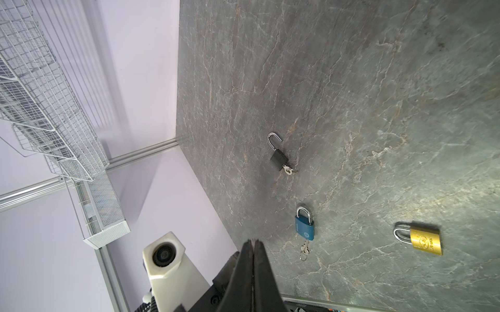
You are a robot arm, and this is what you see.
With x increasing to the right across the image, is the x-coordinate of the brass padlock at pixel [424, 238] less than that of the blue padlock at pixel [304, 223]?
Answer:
No
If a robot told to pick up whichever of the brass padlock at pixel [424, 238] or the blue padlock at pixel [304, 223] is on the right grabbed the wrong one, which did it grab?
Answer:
The blue padlock
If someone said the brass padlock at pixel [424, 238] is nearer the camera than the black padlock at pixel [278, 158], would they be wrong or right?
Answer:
Right
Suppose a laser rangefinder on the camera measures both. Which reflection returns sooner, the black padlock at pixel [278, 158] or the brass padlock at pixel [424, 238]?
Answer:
The brass padlock
